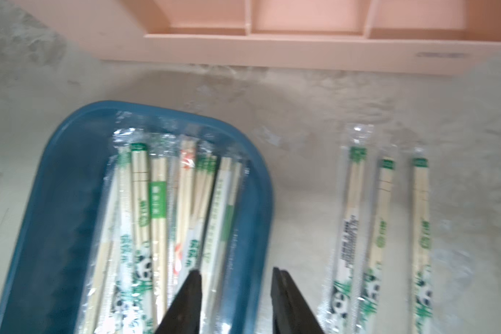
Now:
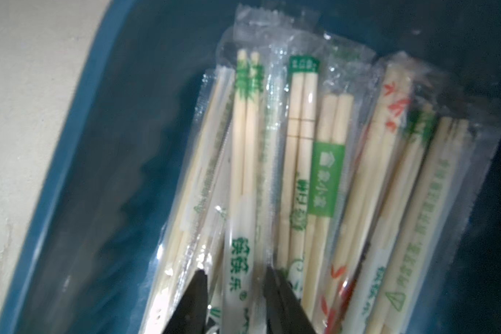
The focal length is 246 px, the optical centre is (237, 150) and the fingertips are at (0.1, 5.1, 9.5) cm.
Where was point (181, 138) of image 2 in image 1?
[101, 193]
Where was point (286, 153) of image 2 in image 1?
[134, 190]
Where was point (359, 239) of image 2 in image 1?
[184, 226]
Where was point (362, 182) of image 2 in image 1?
[179, 197]
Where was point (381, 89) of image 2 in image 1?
[181, 151]
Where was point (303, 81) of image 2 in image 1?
[138, 154]
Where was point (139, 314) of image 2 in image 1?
[84, 301]
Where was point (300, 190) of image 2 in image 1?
[141, 206]
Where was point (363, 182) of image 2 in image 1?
[180, 197]
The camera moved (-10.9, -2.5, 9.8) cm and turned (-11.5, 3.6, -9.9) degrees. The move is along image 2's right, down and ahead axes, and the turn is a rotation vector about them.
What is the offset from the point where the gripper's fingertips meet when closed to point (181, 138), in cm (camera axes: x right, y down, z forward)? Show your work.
Same point in image 1: (101, 193)
Lens distortion: small
Corrected for the turn = (101, 193) rotated by (11.5, -3.6, 9.9) degrees = (80, 118)
Shift in x = 80 − 181 = -101 px
Pixels from centre = 80 − 237 = -157 px
Depth = (focal length × move right − pixels from centre × move ahead) ÷ shift = (246 × (-10.9) − (-157) × 9.8) ÷ (-101) = (-2681.4 − (-1538.6)) ÷ (-101) = -1142.8 ÷ (-101) = 11.3 cm
Right of the camera = (x − centre x) × depth ÷ focal length = (181 − 237) × 11.3 ÷ 246 = -2.6 cm
Down from the camera = (y − centre y) × depth ÷ focal length = (138 − 150) × 11.3 ÷ 246 = -0.6 cm
Offset = (right, down, depth) − fingertips = (-2.6, -0.6, 11.3) − (0.1, 5.1, 9.5) = (-2.7, -5.7, 1.8) cm
Would the fingertips close on that exact spot? no
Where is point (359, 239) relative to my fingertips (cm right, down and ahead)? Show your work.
Same point in image 1: (184, 226)
Lens distortion: small
Corrected for the turn = (184, 226) rotated by (11.5, -3.6, 9.9) degrees = (162, 164)
Shift in x = 162 − 359 = -197 px
Pixels from centre = 162 − 237 = -75 px
Depth = (focal length × move right − pixels from centre × move ahead) ÷ shift = (246 × (-10.9) − (-75) × 9.8) ÷ (-197) = (-2681.4 − (-735)) ÷ (-197) = -1946.4 ÷ (-197) = 9.9 cm
Right of the camera ≈ 4.9 cm
Down from the camera ≈ 3.3 cm
Offset = (right, down, depth) − fingertips = (4.9, 3.3, 9.9) − (0.1, 5.1, 9.5) = (4.8, -1.8, 0.4) cm
Would the fingertips close on that exact spot? maybe
